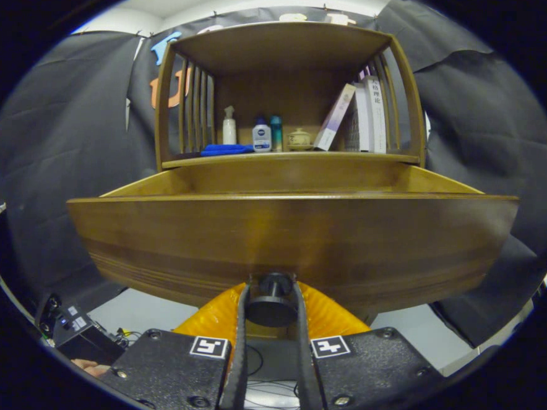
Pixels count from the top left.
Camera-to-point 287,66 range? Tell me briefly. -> Estimated at 20.9 inches.
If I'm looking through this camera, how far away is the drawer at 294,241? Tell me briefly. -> 5.8 inches or so.
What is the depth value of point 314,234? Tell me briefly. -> Around 5.6 inches.
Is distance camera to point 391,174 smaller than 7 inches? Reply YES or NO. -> NO
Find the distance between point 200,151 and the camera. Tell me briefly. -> About 21.4 inches from the camera.
